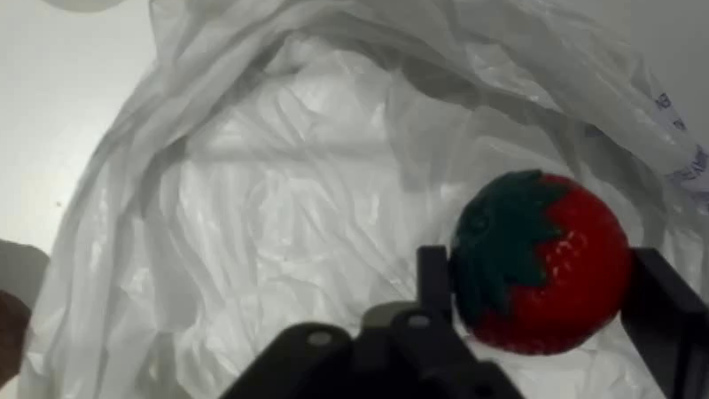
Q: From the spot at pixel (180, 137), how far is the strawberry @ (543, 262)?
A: Looks like 16.8 cm.
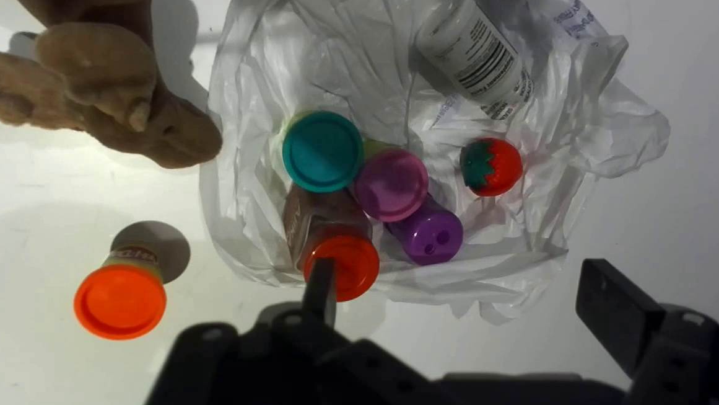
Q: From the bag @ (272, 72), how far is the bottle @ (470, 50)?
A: Looks like 13.0 cm.
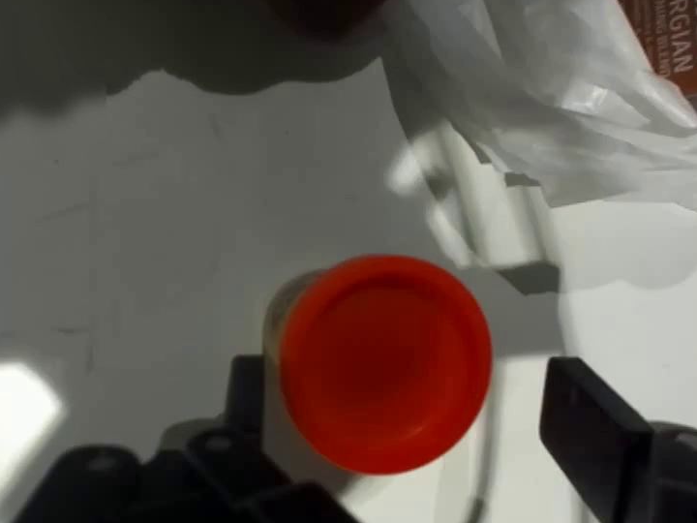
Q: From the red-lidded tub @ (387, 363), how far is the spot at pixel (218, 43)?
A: Looks like 10.2 cm.
